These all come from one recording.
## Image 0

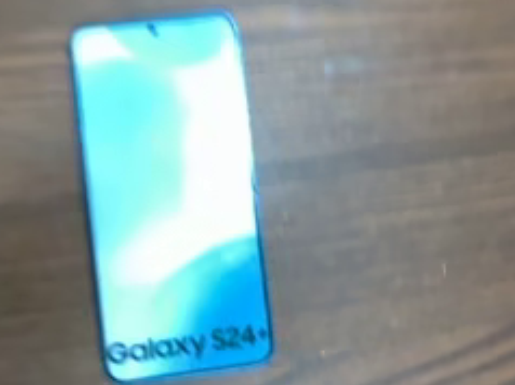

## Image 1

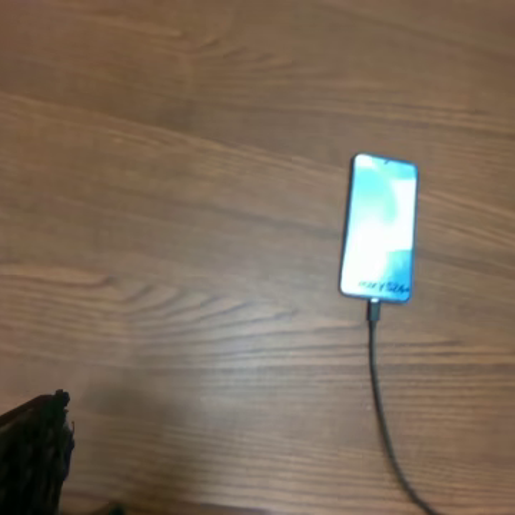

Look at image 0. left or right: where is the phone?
left

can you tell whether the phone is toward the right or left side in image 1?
right

